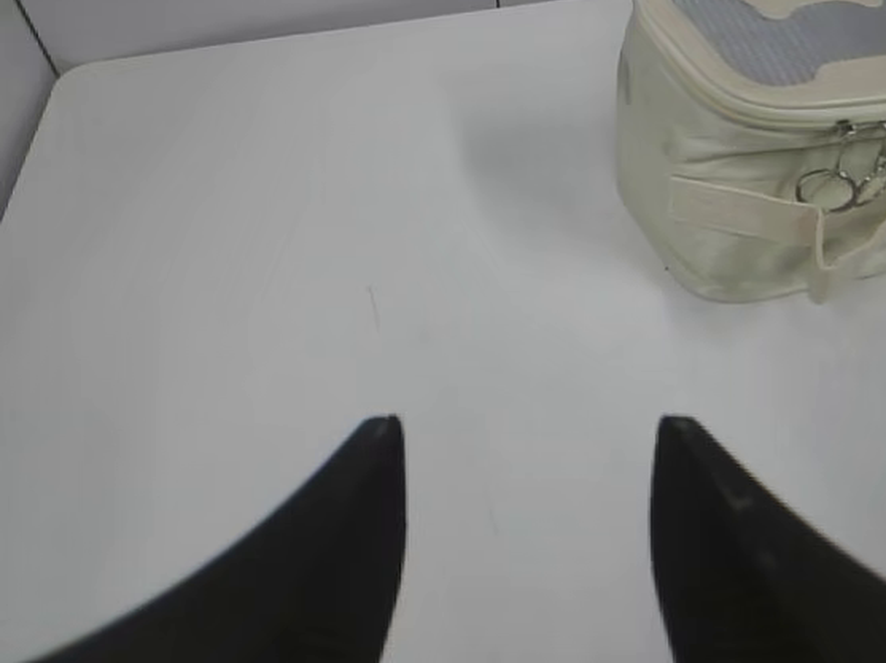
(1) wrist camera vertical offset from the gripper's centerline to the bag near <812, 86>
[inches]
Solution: up by 0.6
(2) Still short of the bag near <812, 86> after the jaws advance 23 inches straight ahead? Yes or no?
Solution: no
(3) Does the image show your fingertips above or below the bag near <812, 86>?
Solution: below
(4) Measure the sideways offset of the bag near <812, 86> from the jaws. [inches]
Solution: right by 5.6
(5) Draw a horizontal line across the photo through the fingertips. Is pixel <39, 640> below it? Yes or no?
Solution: yes
